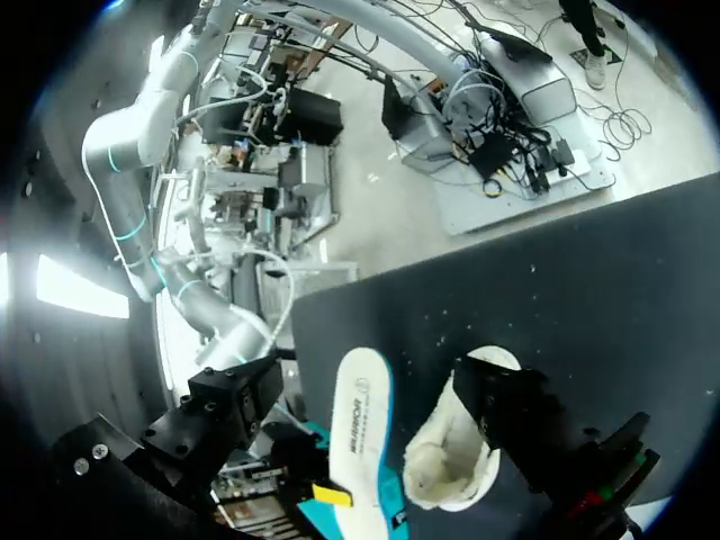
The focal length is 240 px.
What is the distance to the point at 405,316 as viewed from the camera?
343mm

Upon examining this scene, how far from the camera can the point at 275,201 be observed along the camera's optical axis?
7.144ft

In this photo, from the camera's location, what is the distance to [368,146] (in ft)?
5.07

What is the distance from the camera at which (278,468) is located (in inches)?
7.41

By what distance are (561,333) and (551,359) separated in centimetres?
2.9

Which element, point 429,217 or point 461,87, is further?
point 429,217

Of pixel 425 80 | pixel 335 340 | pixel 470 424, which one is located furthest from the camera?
pixel 425 80

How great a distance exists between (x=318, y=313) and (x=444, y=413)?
1.311 ft

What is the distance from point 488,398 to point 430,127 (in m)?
0.95

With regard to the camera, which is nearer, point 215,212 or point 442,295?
point 442,295

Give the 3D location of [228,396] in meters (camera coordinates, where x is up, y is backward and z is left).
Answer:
(-0.039, -0.061, 0.045)

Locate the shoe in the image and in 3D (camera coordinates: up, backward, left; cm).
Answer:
(450, 466), at (-26.4, -23.8, -11.6)

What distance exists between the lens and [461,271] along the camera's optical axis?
10.59 inches

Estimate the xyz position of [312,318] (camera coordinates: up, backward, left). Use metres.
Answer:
(-0.109, -0.597, 0.141)

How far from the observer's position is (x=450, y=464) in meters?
0.24

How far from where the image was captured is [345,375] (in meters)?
0.19

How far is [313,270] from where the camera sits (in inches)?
60.37

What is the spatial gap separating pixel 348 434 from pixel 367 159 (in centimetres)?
169.1
